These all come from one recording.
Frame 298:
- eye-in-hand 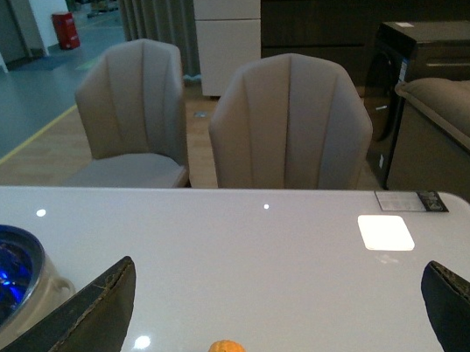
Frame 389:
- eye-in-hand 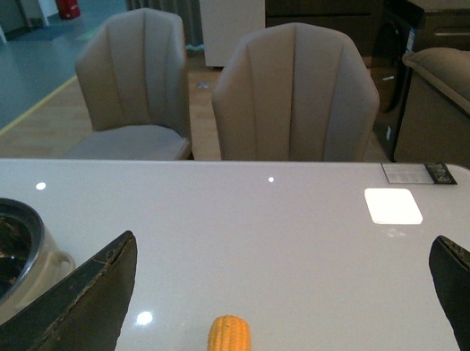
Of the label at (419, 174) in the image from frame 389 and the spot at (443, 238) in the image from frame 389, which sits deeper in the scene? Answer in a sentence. Measured from the camera, the farther of the label at (419, 174) in the image from frame 389 and the spot at (443, 238) in the image from frame 389 is the label at (419, 174) in the image from frame 389.
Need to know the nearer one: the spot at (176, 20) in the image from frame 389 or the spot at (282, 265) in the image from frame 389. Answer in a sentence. When the spot at (176, 20) in the image from frame 389 and the spot at (282, 265) in the image from frame 389 are compared by distance to the camera, the closer is the spot at (282, 265) in the image from frame 389.
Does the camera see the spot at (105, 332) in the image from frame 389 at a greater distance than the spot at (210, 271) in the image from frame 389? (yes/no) No.
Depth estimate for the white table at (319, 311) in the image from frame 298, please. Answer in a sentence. From where the picture was taken, the white table at (319, 311) in the image from frame 298 is about 0.497m away.
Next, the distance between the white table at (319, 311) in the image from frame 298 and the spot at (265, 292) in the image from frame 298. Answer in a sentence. Between the white table at (319, 311) in the image from frame 298 and the spot at (265, 292) in the image from frame 298, the distance is 0.087m.
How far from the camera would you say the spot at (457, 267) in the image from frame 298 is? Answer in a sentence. The estimated depth of the spot at (457, 267) in the image from frame 298 from the camera is 0.565m.
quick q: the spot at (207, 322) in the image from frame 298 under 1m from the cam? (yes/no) Yes.
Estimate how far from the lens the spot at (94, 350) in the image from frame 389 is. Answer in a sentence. The spot at (94, 350) in the image from frame 389 sits 0.081m from the camera.
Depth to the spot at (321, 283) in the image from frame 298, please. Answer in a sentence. The estimated depth of the spot at (321, 283) in the image from frame 298 from the camera is 0.546m.
